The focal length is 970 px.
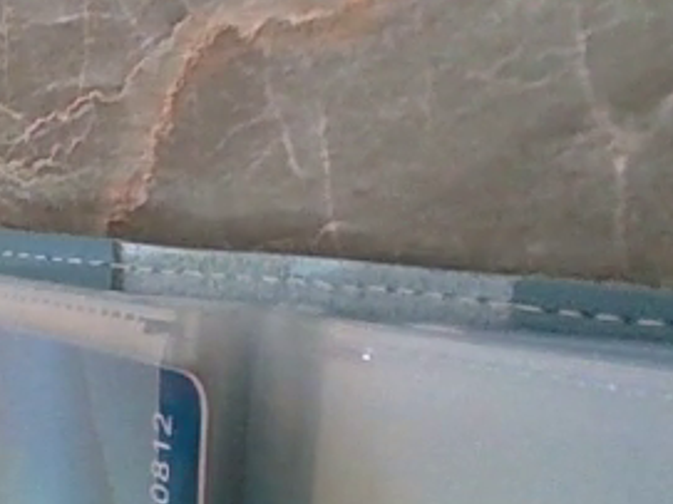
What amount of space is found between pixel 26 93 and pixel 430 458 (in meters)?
0.070

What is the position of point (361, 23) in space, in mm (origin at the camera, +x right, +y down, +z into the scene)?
(2, -22, 96)

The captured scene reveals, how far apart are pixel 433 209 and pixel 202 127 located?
2.9 centimetres

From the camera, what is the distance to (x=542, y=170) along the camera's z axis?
87 millimetres

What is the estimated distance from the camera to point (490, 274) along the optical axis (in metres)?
0.090

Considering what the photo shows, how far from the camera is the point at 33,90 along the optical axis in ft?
0.390

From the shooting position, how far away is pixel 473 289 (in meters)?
0.090

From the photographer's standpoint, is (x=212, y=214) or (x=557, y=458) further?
(x=212, y=214)

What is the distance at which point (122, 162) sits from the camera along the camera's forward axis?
0.112 meters

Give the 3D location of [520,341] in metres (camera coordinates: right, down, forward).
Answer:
(0.015, 0.007, 0.084)

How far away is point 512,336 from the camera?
0.084 meters

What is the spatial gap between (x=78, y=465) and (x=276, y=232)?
33mm

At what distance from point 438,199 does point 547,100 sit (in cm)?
1.3

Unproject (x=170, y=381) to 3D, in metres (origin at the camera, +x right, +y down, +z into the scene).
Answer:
(-0.016, 0.012, 0.092)

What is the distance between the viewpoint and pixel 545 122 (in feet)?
0.286

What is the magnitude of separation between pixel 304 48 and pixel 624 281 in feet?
0.126

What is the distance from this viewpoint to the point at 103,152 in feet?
0.371

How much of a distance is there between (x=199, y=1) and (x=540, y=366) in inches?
2.11

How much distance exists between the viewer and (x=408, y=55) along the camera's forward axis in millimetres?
93
